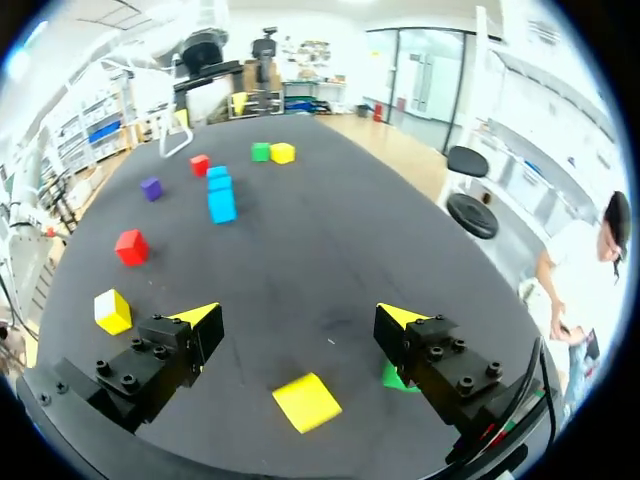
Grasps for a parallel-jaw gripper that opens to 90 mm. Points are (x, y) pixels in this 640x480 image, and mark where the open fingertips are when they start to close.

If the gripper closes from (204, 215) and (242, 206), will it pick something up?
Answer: Yes

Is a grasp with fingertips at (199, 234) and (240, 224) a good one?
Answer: No

